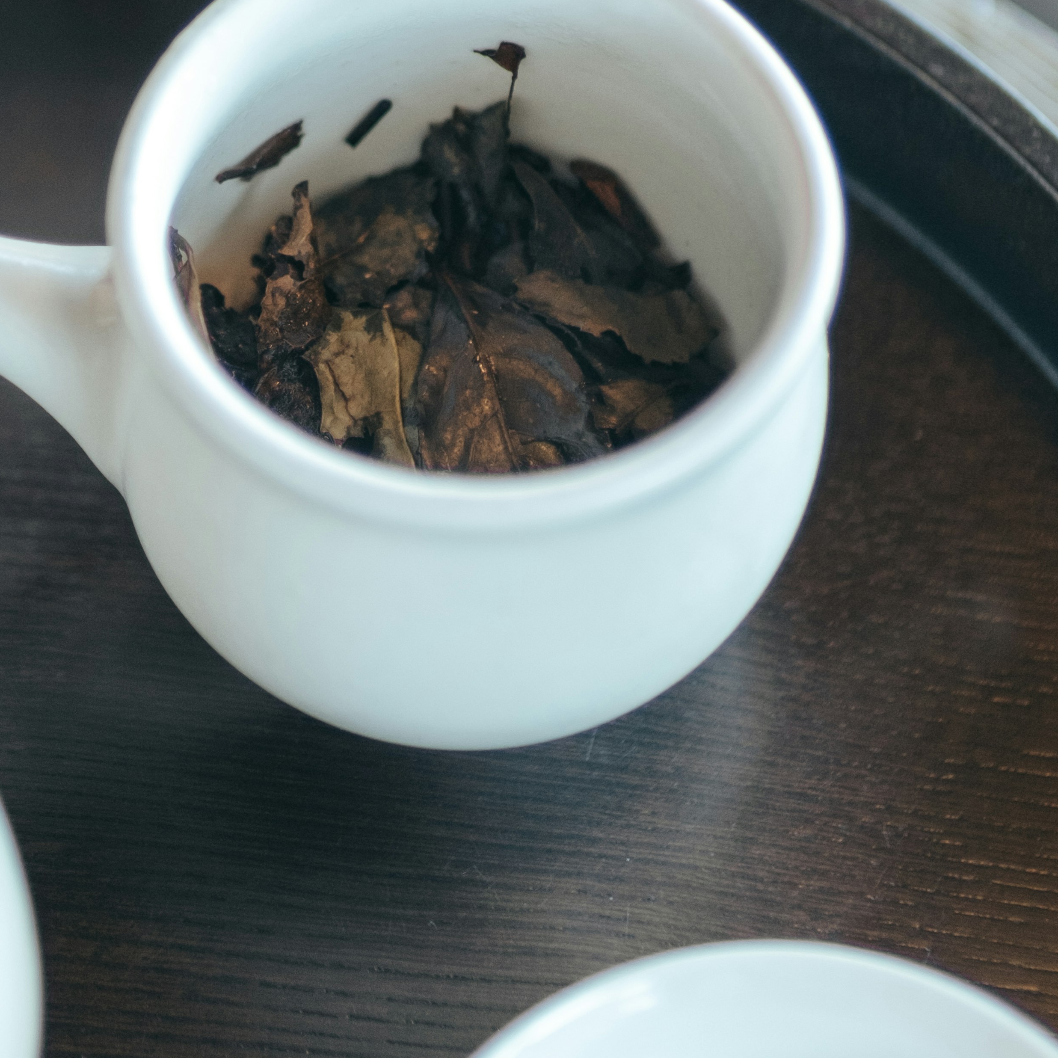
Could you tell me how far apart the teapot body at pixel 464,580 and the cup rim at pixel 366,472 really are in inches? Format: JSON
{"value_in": 0.6}
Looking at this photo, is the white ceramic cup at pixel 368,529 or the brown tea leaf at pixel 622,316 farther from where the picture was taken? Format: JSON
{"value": "brown tea leaf"}
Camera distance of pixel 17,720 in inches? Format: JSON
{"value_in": 14.0}
